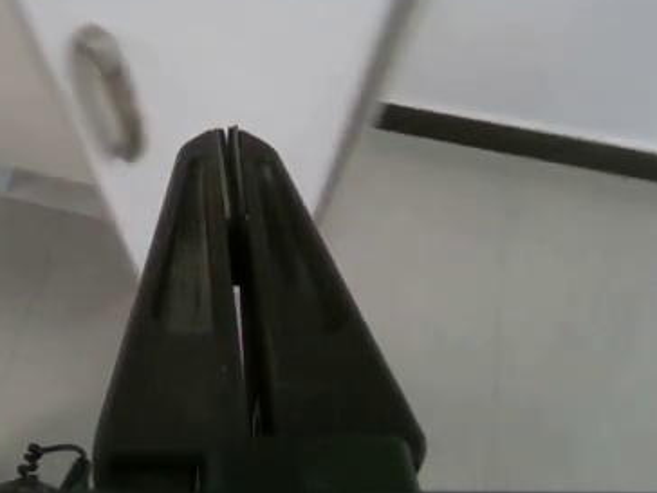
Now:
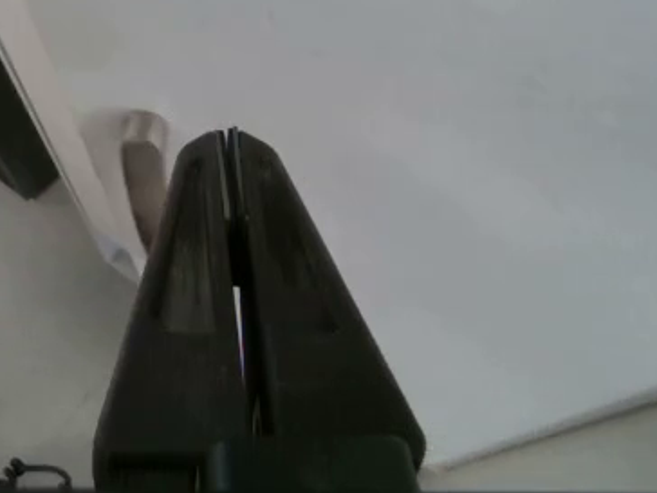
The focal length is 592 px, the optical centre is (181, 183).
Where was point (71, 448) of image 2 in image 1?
[31, 354]
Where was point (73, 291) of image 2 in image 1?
out of view
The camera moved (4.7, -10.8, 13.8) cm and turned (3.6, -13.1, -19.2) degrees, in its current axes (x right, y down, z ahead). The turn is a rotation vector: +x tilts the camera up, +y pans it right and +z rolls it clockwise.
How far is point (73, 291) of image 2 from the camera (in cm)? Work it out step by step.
In image 1: out of view, so can't triangulate
Depth by eye ≈ 99.2 cm
